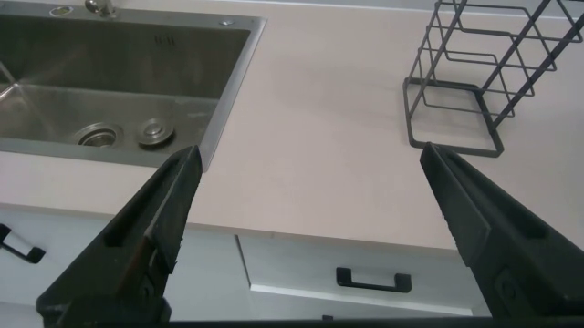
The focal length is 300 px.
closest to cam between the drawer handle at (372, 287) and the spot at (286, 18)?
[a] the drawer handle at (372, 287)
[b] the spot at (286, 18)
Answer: [a]
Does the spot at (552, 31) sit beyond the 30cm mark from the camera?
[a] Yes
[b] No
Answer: [a]
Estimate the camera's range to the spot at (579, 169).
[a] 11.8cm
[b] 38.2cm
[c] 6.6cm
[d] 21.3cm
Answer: [b]
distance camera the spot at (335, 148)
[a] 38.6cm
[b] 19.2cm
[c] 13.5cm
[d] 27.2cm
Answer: [a]
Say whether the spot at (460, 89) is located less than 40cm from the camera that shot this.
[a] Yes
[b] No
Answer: [b]
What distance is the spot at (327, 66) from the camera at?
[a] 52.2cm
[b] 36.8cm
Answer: [a]
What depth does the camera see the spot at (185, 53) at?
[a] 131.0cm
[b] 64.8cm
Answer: [b]
